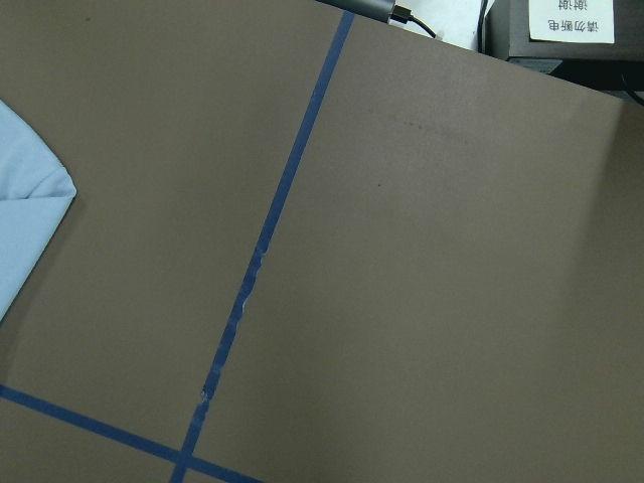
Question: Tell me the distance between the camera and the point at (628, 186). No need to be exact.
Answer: Its depth is about 0.39 m.

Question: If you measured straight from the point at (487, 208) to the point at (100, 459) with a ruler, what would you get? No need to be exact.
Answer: Estimated: 0.38 m.

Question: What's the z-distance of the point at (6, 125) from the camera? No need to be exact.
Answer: It's roughly 0.40 m from the lens.

